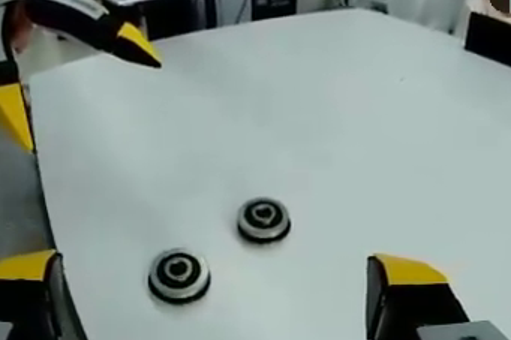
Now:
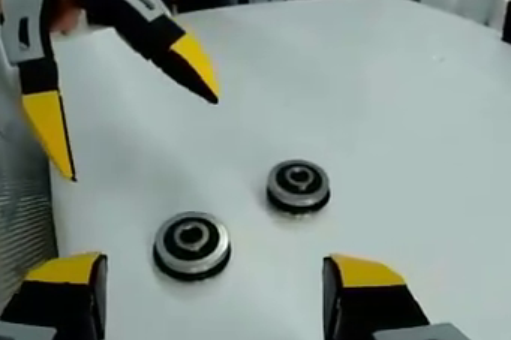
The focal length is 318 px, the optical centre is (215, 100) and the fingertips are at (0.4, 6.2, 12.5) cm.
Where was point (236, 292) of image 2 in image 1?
[217, 314]
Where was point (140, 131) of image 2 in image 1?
[121, 168]
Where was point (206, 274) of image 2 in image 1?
[192, 298]
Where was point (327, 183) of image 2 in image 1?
[287, 216]
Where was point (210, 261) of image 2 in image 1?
[195, 288]
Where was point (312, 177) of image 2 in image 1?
[274, 213]
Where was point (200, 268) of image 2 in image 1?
[187, 294]
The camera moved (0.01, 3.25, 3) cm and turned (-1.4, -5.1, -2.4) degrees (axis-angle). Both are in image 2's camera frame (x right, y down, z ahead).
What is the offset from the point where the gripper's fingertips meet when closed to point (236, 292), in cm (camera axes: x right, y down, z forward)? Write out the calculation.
In image 1: (217, 314)
Lens distortion: too large to triangulate
Estimated depth ~ 15.1 cm
Right of the camera ~ 1.1 cm
Down from the camera ~ 10.5 cm
From the fingertips = (right, down, depth) - fingertips = (1.1, 10.5, 15.1) - (0.4, 6.2, 12.5) = (0.7, 4.3, 2.6) cm
Between the fingers? no
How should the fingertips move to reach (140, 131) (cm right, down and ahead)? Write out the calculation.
In image 1: (121, 168)
Lens distortion: too large to triangulate
Estimated depth ~ 29.3 cm
Right of the camera ~ -7.1 cm
Down from the camera ~ 2.9 cm
From the fingertips = (right, down, depth) - fingertips = (-7.1, 2.9, 29.3) - (0.4, 6.2, 12.5) = (-7.5, -3.3, 16.8) cm
Between the fingers? no
